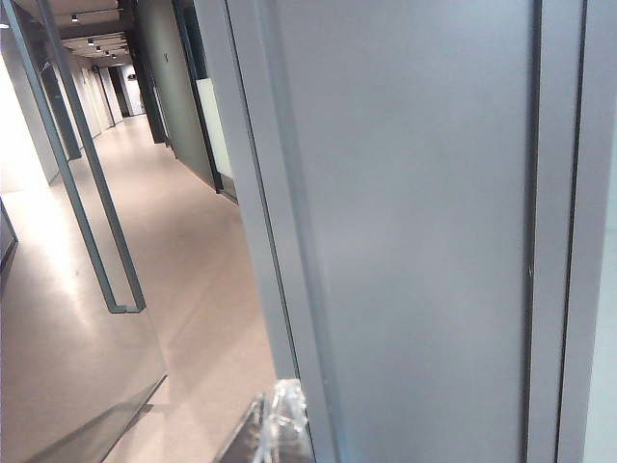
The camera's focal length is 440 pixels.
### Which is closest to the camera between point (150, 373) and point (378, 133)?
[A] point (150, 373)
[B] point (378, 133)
B

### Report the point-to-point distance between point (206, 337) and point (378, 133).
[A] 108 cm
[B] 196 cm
B

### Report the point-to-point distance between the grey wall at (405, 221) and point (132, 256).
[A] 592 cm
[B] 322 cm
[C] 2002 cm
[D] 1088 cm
B

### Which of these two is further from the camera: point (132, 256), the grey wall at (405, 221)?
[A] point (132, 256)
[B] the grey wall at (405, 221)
A

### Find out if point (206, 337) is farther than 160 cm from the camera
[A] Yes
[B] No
A

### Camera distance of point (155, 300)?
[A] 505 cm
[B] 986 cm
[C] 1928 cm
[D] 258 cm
D

